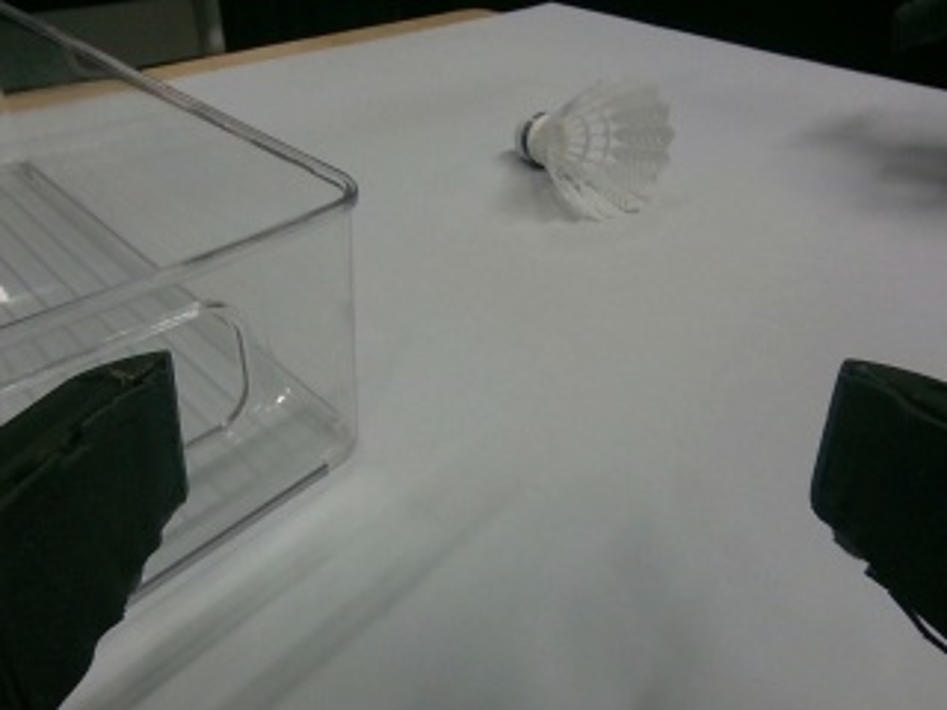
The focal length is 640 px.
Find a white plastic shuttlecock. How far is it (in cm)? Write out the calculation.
Position in the image: (596, 140)
Edges: (578, 98), (635, 211)
Size in the image = √((635 - 578)² + (211 - 98)²) = 127 px
Real size ≈ 6.0 cm
Distance = focal length · real size / size in the image = 640 · 6.0 / 127 = 30.2 cm
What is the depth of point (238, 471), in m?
0.150
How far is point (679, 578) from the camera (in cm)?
15.4
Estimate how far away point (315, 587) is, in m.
0.146
